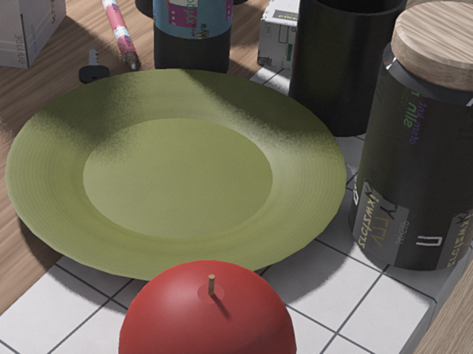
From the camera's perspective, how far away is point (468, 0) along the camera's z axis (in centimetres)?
271.8

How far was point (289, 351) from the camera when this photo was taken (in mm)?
318

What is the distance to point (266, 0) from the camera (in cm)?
69.0

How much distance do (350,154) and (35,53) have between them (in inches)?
10.26

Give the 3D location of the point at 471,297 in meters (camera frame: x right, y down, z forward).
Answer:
(0.502, 0.259, 1.588)

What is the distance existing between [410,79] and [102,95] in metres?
0.245

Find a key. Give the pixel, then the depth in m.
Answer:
[93,69], 0.574 m

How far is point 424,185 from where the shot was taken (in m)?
0.386

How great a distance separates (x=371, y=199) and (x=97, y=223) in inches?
6.27

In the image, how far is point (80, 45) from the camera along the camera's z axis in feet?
1.991

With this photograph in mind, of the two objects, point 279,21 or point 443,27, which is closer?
point 443,27

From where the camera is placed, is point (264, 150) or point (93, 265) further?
point (264, 150)

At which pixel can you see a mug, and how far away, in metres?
(341, 59), 0.491 metres

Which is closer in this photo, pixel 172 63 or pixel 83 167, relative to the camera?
pixel 83 167

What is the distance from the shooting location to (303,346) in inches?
15.17

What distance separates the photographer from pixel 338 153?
48.7 cm

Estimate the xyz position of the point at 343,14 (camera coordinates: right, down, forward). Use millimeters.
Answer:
(68, -103, 471)

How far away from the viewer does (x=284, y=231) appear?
1.416ft

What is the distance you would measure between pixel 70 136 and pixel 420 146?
0.237 m
